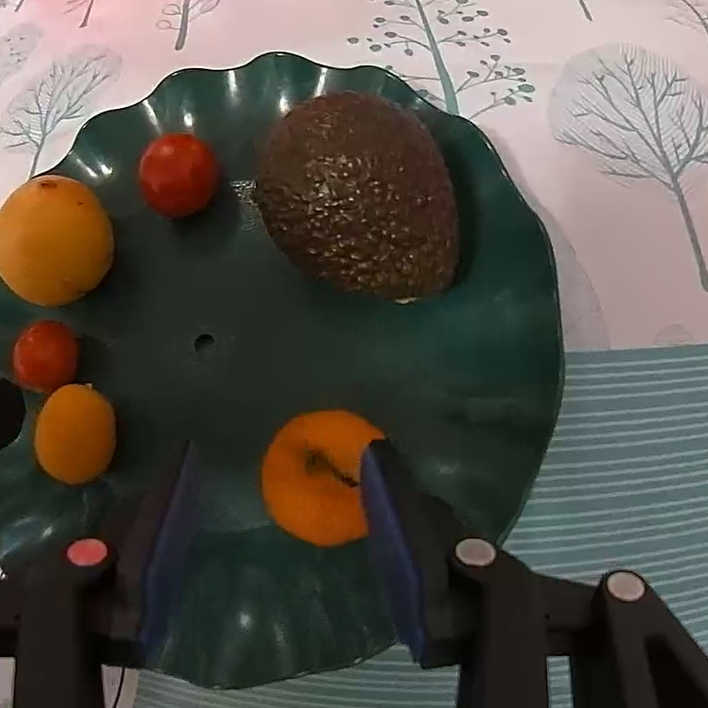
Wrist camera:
Q: Would the cherry tomato at (179, 171) slide through a gap that the avocado only barely fits through?
A: yes
Q: To make the avocado bump the cherry tomato at (179, 171) by a sideways shove, should the shove go rightward or leftward, as the camera sees it?
A: leftward
Q: If I push the yellow fruit at (52, 244) from its right side, will it move away from the centre or toward the centre of the photo?
A: away from the centre
Q: Treated as a south-up map, would the orange at (311, 463) lie to the north of the yellow fruit at (52, 244)?
A: yes
Q: Relative to the cherry tomato at (179, 171), is the camera's pointing error a leftward one?
A: no
Q: Once the picture is rotated 180 degrees, which would have the smaller top-origin y pixel value, the avocado or the orange at (311, 463)?
A: the orange
